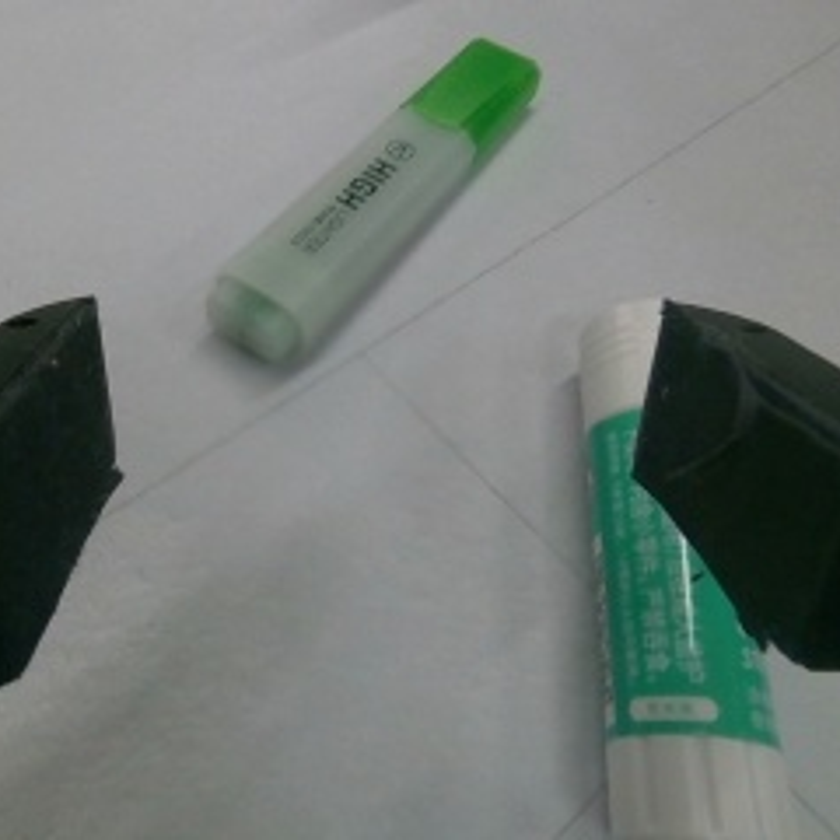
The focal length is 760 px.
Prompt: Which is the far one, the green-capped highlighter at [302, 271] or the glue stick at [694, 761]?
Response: green-capped highlighter

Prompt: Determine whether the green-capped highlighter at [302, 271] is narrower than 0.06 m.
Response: Yes

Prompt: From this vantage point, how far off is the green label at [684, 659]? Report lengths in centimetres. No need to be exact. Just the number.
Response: 11

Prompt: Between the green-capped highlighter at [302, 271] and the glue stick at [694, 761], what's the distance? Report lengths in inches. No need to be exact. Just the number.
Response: 4

